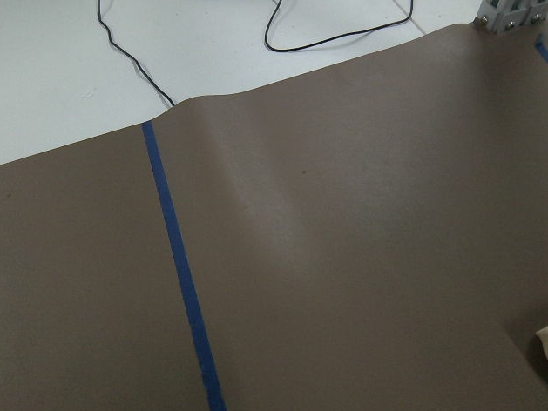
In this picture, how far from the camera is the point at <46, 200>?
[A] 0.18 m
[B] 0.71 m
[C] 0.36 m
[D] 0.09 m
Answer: C
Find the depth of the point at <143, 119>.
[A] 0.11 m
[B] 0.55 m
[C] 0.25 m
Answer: B
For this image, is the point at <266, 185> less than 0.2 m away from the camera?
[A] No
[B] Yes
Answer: A
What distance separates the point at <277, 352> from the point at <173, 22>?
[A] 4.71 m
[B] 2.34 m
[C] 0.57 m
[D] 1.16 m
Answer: C
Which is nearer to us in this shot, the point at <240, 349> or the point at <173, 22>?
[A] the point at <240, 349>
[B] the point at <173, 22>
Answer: A
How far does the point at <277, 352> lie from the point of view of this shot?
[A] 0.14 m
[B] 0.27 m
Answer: B
